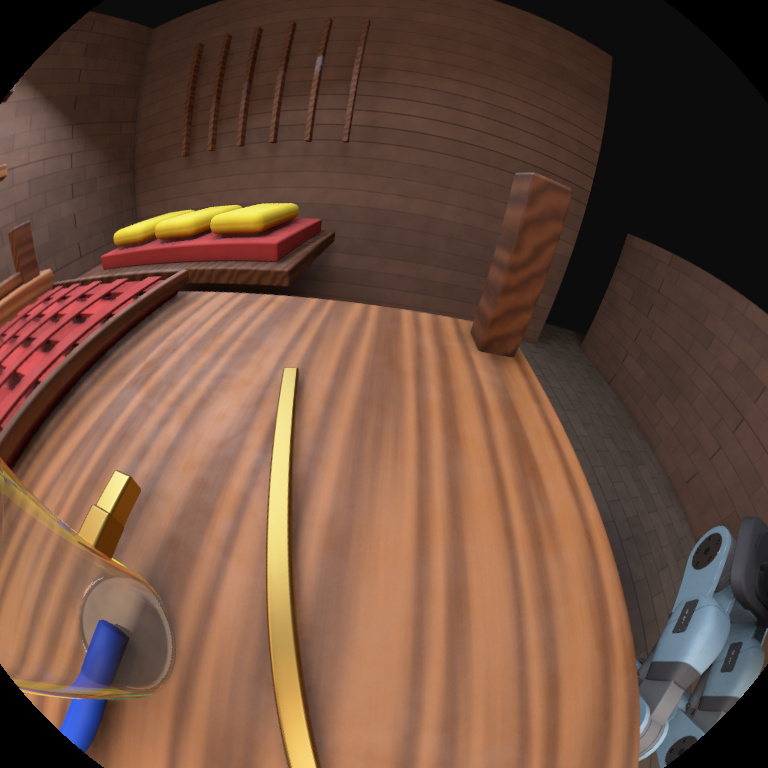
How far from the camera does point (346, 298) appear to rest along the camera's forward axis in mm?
1988

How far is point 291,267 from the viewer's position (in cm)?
91.5

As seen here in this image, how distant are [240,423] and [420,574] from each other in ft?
0.669

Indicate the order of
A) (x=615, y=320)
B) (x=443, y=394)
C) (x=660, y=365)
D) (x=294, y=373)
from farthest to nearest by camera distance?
(x=615, y=320), (x=660, y=365), (x=443, y=394), (x=294, y=373)

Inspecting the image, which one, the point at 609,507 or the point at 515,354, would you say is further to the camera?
the point at 609,507

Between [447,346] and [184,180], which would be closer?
[447,346]

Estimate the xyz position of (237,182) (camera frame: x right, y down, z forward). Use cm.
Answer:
(-98.8, -135.8, 141.8)

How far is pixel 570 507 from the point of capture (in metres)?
0.217

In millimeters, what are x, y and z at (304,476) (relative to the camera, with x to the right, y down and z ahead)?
(-64, 75, 218)

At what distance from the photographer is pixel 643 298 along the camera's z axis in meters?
1.472

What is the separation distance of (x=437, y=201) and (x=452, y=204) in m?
0.098

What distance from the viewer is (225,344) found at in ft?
1.119

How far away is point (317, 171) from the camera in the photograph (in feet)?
4.642

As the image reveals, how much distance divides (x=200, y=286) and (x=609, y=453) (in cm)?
310.4

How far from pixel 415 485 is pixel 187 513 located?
18.7 cm

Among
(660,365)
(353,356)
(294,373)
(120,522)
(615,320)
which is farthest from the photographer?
(615,320)

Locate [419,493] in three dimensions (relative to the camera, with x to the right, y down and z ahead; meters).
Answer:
(0.029, 0.089, 0.221)

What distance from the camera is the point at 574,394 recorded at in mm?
1665

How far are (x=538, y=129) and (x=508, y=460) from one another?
6.831 feet

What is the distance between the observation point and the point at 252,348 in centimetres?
34.2

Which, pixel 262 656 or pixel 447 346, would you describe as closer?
pixel 262 656

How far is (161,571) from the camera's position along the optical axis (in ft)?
0.418

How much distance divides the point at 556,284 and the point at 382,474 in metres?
2.202
